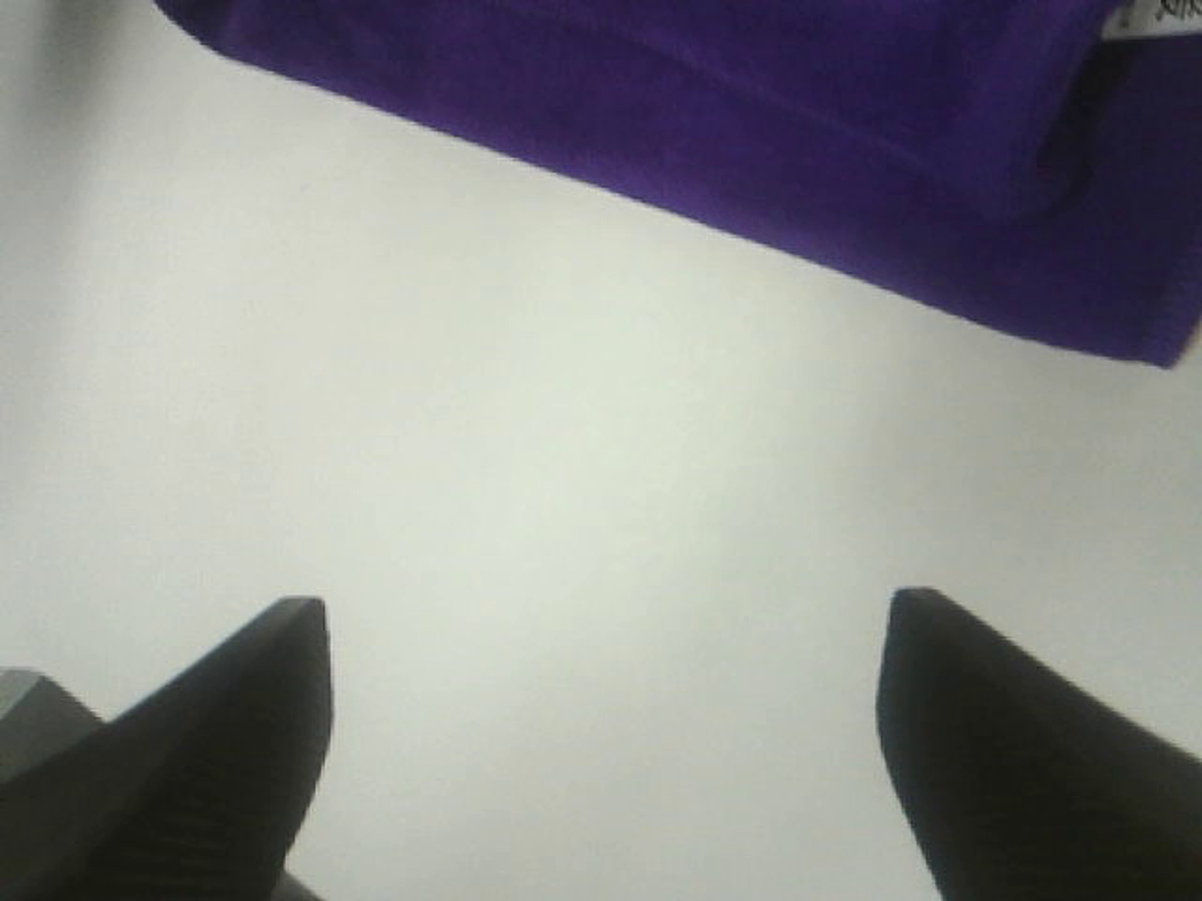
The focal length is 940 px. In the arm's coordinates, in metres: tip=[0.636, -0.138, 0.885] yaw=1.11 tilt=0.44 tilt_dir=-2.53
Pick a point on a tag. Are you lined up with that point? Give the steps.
Tag: at (1133, 27)
Where the gripper would land: (790, 459)
Gap right in the picture ≈ 0.069 m
Gap up in the picture ≈ 0.100 m
Picture right, in the arm's axes = (cos(yaw), sin(yaw)) = (cos(1.11), sin(1.11)) = (0.445, 0.896)
Picture up, in the arm's axes = (-sin(yaw), cos(yaw)) = (-0.896, 0.445)
Move = gap right × picture right + gap up × picture up = 0.069 × (0.445, 0.896) + 0.100 × (-0.896, 0.445) = (-0.059, 0.106) m
Goal = tip + move = (0.636, -0.138) + (-0.059, 0.106) = (0.577, -0.032) m
Distance to move = √((-0.059)² + 0.106²) = 0.121 m
Lined up (within 0.02 m)? 0.121 ≥ 0.02, so no
